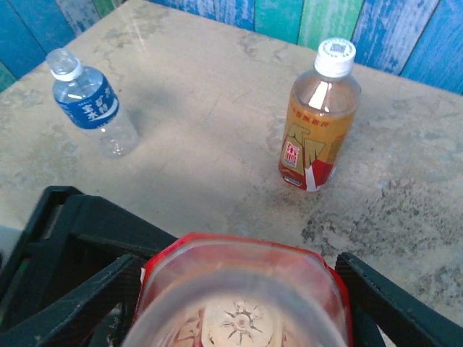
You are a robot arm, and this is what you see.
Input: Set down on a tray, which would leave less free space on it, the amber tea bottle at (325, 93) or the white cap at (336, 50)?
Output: the amber tea bottle
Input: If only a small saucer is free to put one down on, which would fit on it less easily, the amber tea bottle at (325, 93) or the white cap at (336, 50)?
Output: the amber tea bottle
